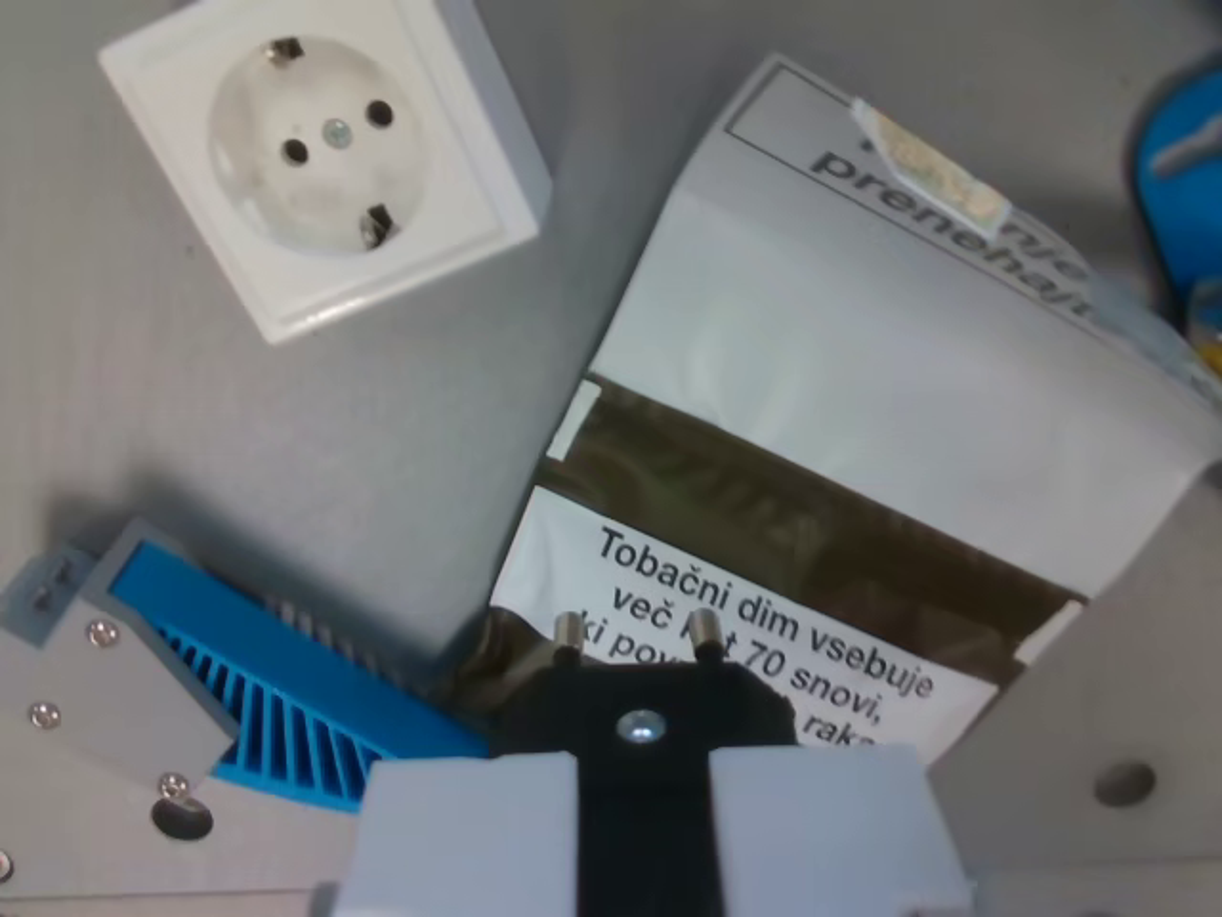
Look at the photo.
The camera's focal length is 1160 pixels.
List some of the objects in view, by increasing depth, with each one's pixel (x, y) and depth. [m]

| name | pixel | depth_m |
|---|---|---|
| white power socket | [335, 159] | 0.231 |
| blue plastic object | [1182, 209] | 0.268 |
| blue plastic object | [314, 723] | 0.293 |

